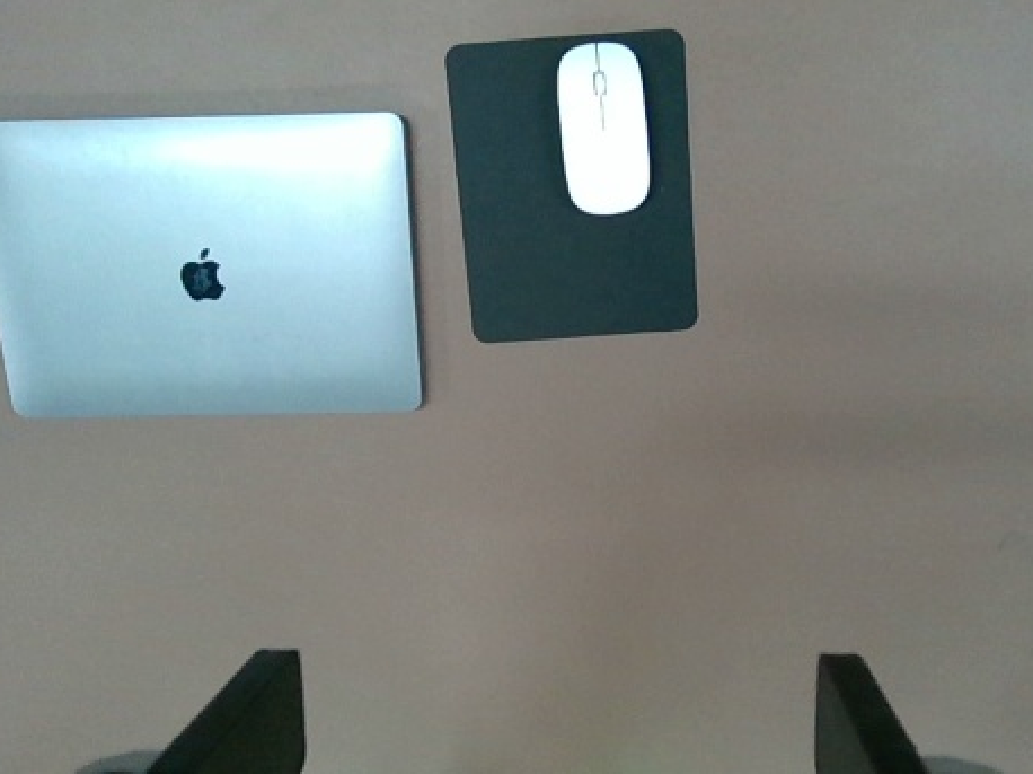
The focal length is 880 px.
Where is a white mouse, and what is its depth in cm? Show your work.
Location: (598, 75)
Edges: (596, 43), (610, 213)
Size in pixels = sqrt((610 - 596)**2 + (213 - 43)**2) = 171 px
True size ~ 11.4 cm
Depth = focal length * true size / size in pixels = 880 * 11.4 / 171 = 58.7 cm
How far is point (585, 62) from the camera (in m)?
0.586
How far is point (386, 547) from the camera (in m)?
0.675
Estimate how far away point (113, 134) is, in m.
0.600
